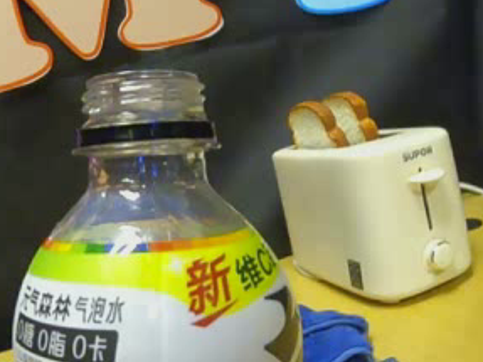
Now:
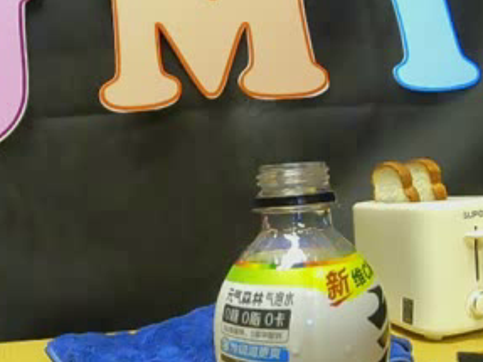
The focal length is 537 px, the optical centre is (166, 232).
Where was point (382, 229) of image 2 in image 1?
[310, 182]
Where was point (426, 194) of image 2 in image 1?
[354, 134]
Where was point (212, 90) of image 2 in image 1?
[88, 50]
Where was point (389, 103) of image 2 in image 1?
[295, 32]
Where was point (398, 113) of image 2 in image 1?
[306, 43]
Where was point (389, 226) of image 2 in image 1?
[317, 178]
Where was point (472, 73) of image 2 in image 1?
out of view
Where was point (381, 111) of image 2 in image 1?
[286, 44]
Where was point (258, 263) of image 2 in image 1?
moved
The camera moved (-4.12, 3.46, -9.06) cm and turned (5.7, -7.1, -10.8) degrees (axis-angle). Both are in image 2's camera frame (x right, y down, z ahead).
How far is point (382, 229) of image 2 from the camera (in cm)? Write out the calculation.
Same point in image 1: (310, 182)
Lens distortion: too large to triangulate
Depth ≈ 62.1 cm
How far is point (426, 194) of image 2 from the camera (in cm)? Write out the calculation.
Same point in image 1: (354, 134)
Lens distortion: too large to triangulate
Depth ≈ 59.9 cm
